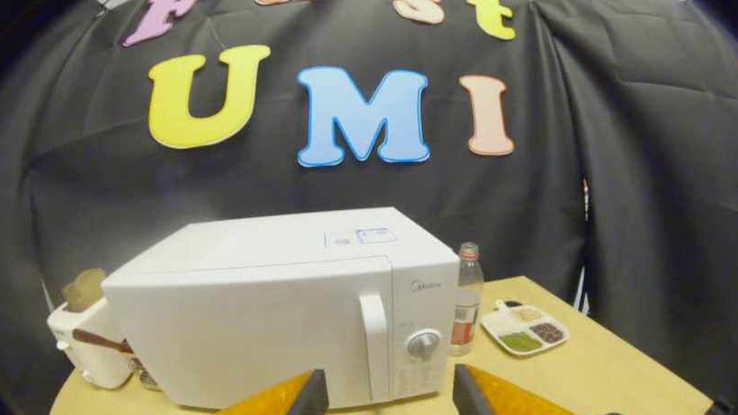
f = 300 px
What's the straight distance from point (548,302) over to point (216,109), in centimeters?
I'd say 104.5 centimeters.
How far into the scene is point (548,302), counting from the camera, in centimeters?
It's 58.1 centimeters away.
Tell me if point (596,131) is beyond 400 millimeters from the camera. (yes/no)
Yes.
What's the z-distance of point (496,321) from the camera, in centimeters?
52.3 centimeters, roughly.
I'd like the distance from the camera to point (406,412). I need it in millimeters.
Around 323 millimeters.
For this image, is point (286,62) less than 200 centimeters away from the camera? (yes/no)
Yes.
